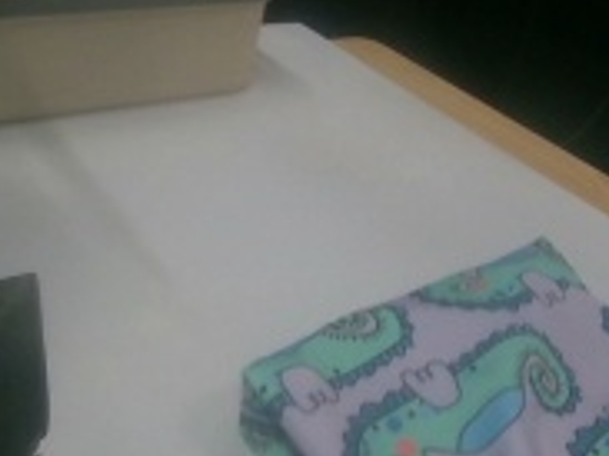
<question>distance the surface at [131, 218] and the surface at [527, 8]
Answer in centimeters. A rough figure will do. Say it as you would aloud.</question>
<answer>One hundred thirty-two centimetres.</answer>
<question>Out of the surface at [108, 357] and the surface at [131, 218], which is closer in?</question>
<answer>The surface at [108, 357].</answer>
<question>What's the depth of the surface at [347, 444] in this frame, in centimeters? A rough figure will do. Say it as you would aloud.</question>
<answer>Twenty-six centimetres.</answer>
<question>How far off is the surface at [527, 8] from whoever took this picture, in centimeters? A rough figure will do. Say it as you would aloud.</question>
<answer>One hundred fifty-three centimetres.</answer>
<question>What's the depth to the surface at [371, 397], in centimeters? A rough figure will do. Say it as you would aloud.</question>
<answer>Twenty-eight centimetres.</answer>
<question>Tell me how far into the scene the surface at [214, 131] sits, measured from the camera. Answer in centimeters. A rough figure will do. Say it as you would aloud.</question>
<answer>Fifty-two centimetres.</answer>
